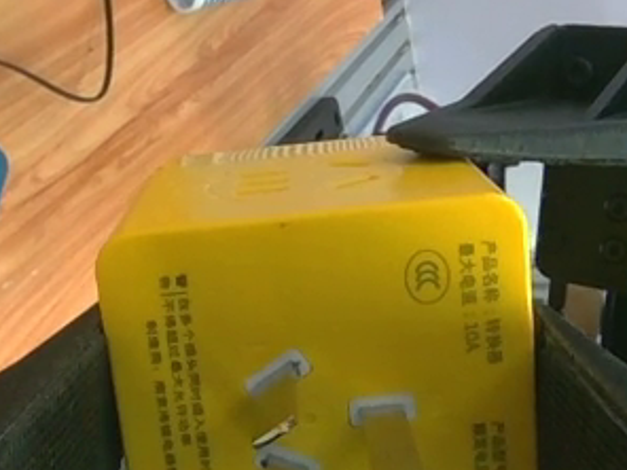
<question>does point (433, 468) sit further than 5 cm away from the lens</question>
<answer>yes</answer>
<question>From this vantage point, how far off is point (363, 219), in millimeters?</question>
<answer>120 mm from the camera.</answer>
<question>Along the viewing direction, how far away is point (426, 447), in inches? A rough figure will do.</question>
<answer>Around 5 in.</answer>
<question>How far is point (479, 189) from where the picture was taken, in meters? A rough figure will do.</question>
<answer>The camera is 0.13 m from point (479, 189).</answer>
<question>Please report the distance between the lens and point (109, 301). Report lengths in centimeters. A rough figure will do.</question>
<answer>12 cm, roughly.</answer>
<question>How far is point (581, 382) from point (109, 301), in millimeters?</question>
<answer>The distance is about 59 mm.</answer>
